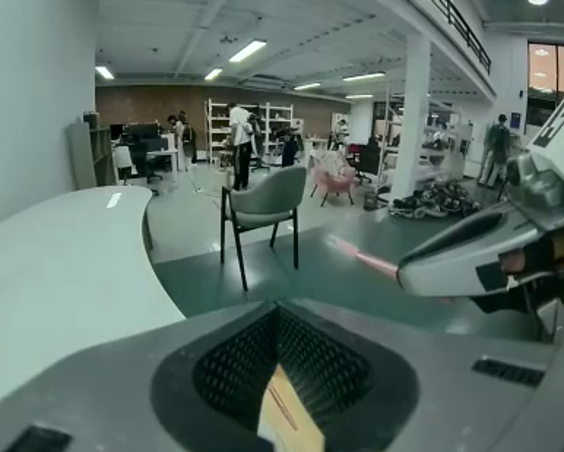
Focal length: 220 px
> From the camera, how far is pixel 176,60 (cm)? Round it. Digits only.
389
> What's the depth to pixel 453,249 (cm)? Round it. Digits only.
13
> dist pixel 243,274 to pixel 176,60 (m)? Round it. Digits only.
5.23
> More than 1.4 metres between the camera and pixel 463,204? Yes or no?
yes
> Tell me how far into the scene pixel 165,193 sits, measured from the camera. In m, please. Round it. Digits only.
3.69
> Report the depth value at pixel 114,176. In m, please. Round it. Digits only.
1.79
